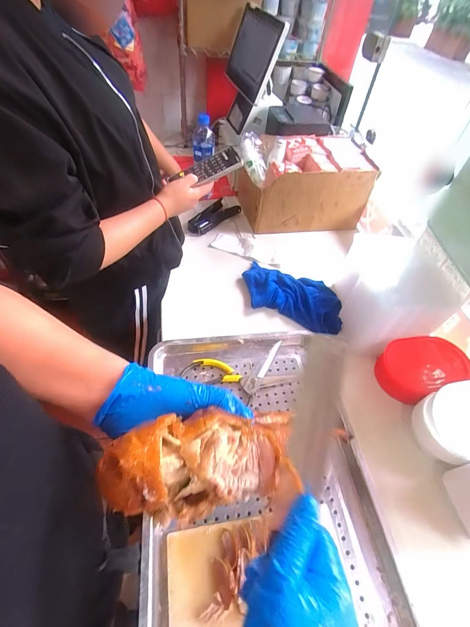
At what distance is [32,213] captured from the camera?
40.9 cm

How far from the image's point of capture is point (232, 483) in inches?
10.15

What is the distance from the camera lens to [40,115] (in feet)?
1.251

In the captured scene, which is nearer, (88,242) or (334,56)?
(88,242)

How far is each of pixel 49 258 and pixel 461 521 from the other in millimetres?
732

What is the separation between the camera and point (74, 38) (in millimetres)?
501

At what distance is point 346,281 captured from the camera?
30.28 inches

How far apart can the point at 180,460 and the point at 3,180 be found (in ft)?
1.302

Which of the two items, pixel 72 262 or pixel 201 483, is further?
pixel 72 262

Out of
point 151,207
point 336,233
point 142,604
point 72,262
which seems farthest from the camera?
point 336,233

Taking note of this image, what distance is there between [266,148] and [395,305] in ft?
1.920

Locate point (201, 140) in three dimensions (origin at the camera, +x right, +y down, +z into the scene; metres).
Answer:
(-0.103, -0.533, 0.948)

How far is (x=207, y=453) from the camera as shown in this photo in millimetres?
226

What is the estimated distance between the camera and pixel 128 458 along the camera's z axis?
213 millimetres

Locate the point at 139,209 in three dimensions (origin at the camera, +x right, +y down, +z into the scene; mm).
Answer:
(-180, -195, 580)

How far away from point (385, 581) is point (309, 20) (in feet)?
4.410

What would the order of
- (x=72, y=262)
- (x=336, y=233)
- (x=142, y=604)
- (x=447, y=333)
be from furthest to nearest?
1. (x=336, y=233)
2. (x=447, y=333)
3. (x=72, y=262)
4. (x=142, y=604)

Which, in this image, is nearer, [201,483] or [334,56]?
[201,483]

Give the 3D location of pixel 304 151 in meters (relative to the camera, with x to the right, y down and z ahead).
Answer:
(0.193, -0.449, 0.855)

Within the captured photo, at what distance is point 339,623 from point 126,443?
0.189 m

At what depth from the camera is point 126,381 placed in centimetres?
28.7

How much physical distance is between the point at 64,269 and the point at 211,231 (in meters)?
0.501

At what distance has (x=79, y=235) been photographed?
0.452m
